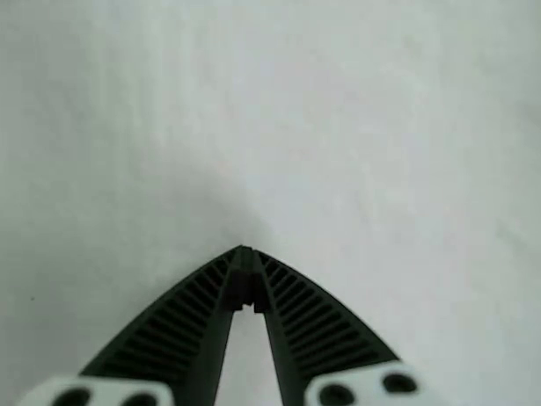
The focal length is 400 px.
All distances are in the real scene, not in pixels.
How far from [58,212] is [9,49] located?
0.177 feet

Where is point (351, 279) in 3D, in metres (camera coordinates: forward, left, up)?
(0.126, -0.026, -0.024)

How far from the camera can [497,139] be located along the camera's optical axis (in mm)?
113

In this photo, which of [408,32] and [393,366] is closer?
[393,366]

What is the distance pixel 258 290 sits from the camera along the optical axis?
4.46 inches

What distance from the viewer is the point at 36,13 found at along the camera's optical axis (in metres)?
0.12

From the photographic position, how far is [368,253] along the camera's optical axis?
12.4cm

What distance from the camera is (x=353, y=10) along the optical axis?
112 mm

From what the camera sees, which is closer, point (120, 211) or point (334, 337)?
point (334, 337)

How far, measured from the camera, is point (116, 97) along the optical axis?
0.13m

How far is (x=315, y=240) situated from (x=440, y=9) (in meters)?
0.07

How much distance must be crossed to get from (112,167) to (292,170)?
59 millimetres

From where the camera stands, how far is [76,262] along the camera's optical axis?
5.41 inches

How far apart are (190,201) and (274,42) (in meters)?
0.06

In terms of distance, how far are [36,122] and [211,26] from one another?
65 millimetres

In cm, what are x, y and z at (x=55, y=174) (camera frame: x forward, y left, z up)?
(13.3, 7.1, 0.9)

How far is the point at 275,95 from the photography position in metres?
0.12

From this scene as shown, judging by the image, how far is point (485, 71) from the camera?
11.1 centimetres

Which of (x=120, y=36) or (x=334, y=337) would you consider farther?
(x=120, y=36)

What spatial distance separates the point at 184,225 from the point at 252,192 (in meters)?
0.03

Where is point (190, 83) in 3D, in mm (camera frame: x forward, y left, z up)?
(122, 24, 37)
